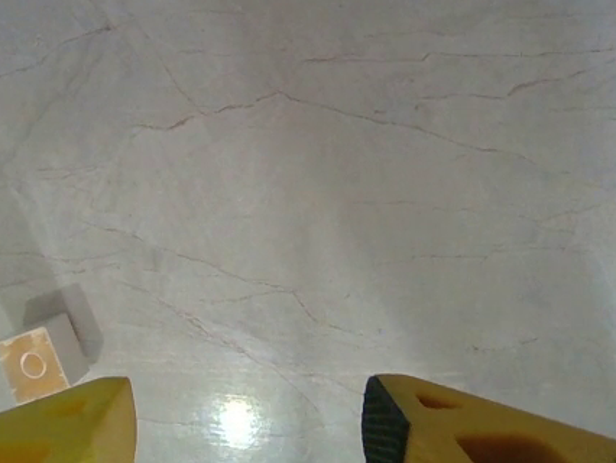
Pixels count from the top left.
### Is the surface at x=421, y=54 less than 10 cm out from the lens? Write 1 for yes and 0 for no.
0

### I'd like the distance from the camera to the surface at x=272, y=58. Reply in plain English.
The depth of the surface at x=272, y=58 is 23.4 cm.

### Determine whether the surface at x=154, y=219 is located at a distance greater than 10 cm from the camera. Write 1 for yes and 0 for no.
1

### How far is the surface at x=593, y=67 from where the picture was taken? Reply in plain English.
In this image, the depth of the surface at x=593, y=67 is roughly 22.1 cm.

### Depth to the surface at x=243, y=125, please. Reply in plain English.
The surface at x=243, y=125 has a depth from the camera of 24.1 cm.

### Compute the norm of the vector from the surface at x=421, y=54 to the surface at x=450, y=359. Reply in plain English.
The straight-line distance between the surface at x=421, y=54 and the surface at x=450, y=359 is 12.7 cm.

